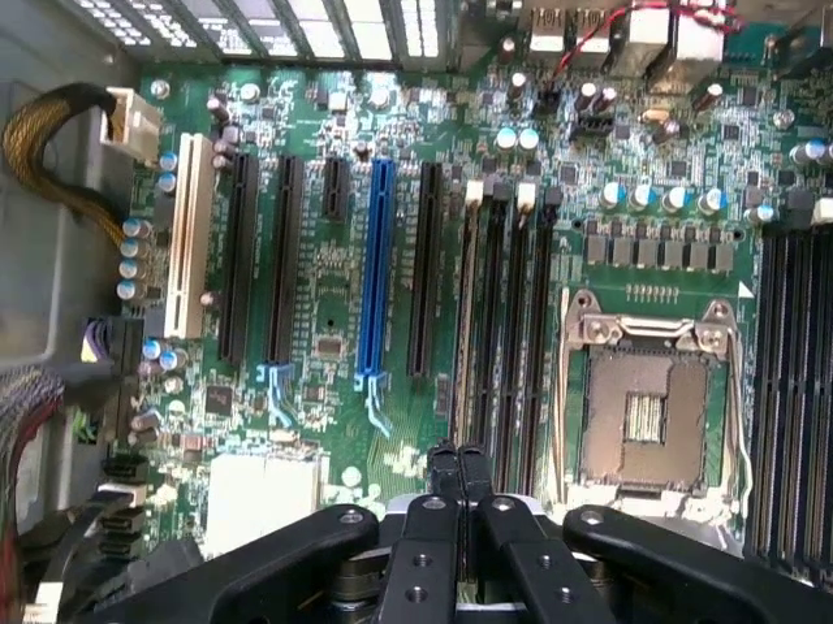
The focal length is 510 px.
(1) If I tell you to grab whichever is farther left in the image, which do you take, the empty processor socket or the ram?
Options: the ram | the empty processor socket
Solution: the ram
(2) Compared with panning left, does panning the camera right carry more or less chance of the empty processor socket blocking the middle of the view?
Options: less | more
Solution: more
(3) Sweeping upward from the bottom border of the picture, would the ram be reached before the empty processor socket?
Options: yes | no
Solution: no
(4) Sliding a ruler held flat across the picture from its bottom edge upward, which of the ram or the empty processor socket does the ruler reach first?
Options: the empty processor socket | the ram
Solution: the empty processor socket
